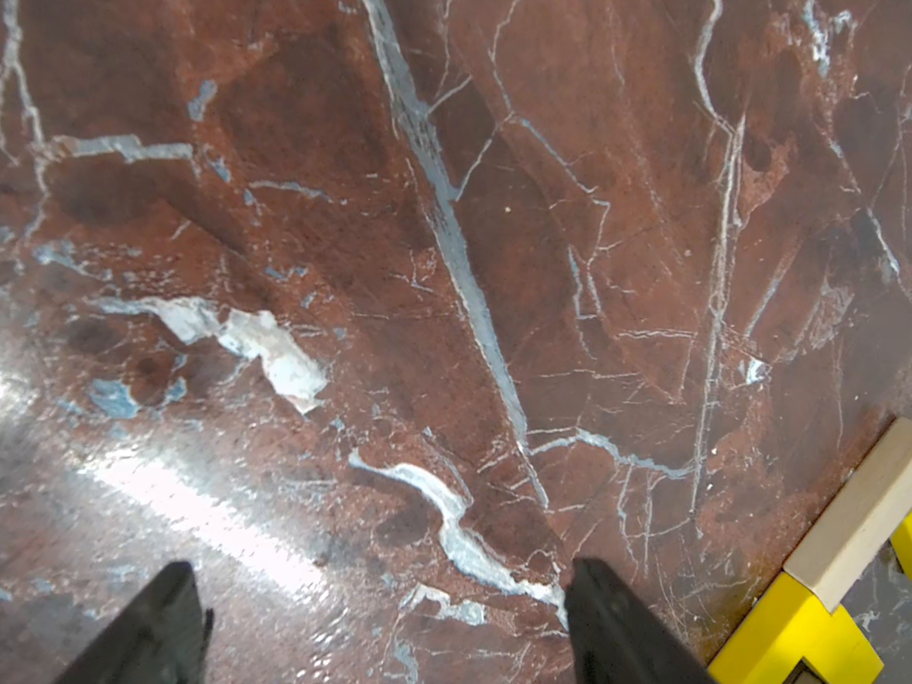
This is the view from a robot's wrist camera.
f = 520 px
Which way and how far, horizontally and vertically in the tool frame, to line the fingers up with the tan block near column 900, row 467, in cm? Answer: right 23.8 and down 8.7
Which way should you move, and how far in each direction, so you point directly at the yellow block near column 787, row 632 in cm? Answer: right 18.3 and down 14.7
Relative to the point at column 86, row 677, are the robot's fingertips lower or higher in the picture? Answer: higher
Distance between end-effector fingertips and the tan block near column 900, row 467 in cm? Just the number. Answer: 27.9
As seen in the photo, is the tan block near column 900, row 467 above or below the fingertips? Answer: above
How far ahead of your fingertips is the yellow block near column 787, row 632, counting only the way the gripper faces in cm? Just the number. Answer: 8.3
